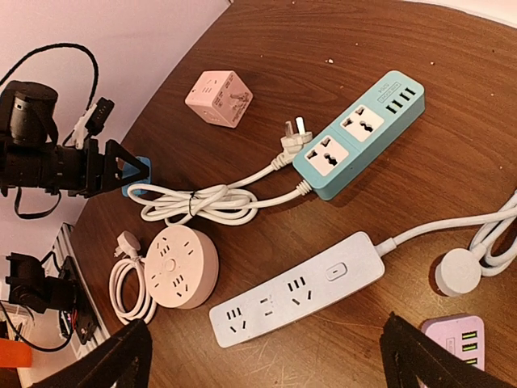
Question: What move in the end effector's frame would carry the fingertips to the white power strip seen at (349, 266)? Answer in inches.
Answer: right: 2.8 inches; down: 2.2 inches; forward: 4.3 inches

